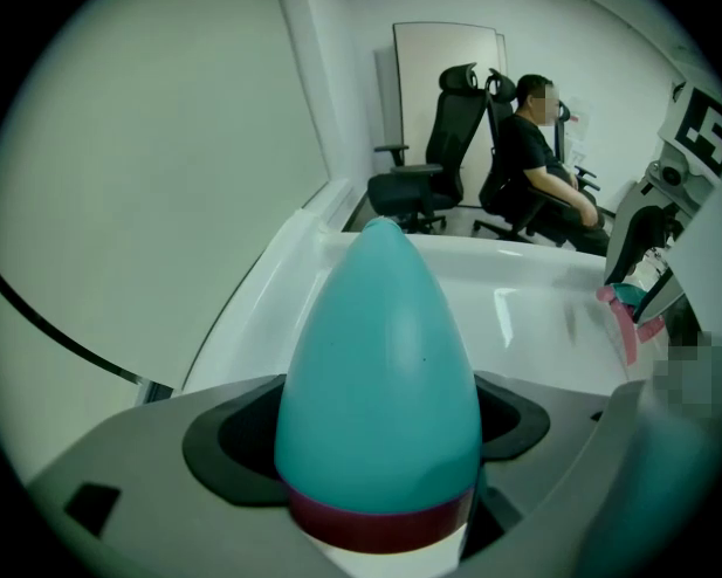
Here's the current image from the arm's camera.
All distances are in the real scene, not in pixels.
1. What is the direct line distance between point [208, 260] and point [528, 217]?
Approx. 1711 mm.
2. Give the depth of point [208, 260] relative to the camera.
Approx. 670 mm.
3. Find the depth of point [349, 142].
Approx. 1328 mm.
4. In this image, is point [528, 217] over 500 mm away from the camera?
Yes.
5. Report the depth value at point [263, 163].
Approx. 815 mm.
